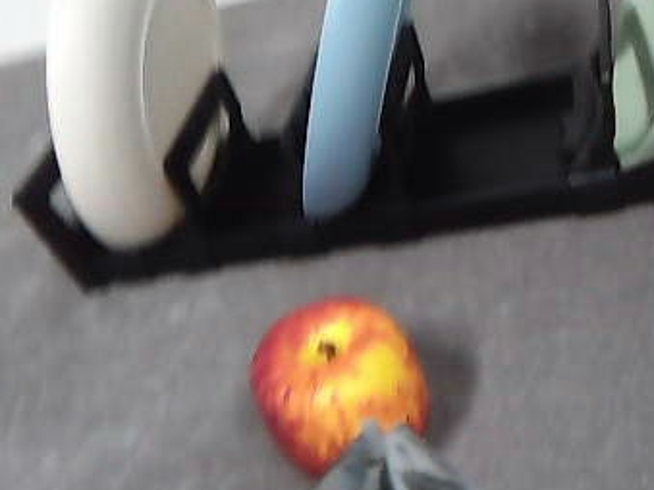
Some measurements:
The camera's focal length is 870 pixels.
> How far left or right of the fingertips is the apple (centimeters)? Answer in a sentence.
The TCP must translate sideways to align with the apple, by 1.7 cm left.
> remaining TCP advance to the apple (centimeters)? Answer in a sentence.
The approach-axis offset between the TCP and the apple is 17.9 cm.
